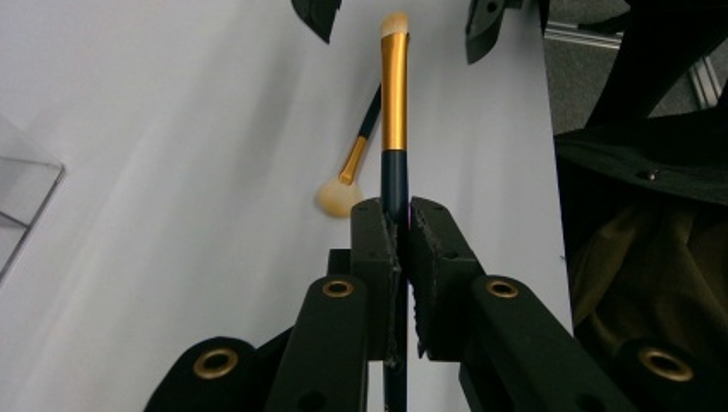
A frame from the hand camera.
the surface at (x=665, y=304) vs the brush located at (x=394, y=103), which is further away -> surface at (x=665, y=304)
The surface at (x=497, y=237) — depth (centimetres)? -> 21.7
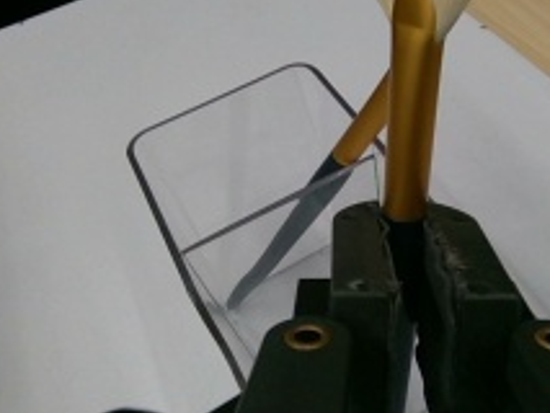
the surface at (x=94, y=357) vs the makeup brush located at (x=414, y=101), which is further away -> surface at (x=94, y=357)
The surface at (x=120, y=238) — depth (centimetres)? -> 28.1
